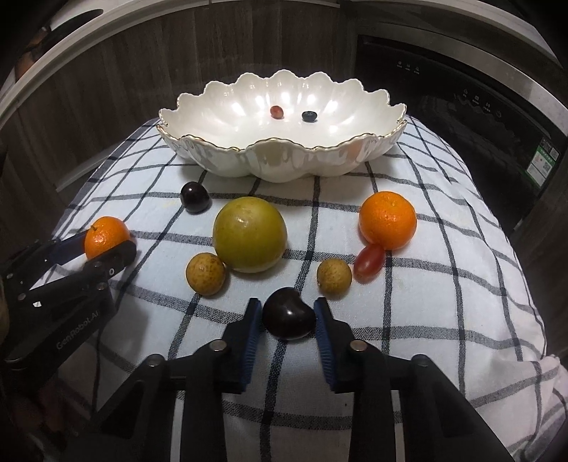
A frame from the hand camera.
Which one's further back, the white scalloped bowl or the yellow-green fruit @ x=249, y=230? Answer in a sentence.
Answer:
That would be the white scalloped bowl.
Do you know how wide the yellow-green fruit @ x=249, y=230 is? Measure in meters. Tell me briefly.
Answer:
0.045 metres or so.
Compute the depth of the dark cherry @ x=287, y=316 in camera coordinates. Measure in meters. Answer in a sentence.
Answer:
I'd estimate 0.107 metres.
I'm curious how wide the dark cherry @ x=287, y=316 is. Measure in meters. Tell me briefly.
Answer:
Close to 0.025 metres.
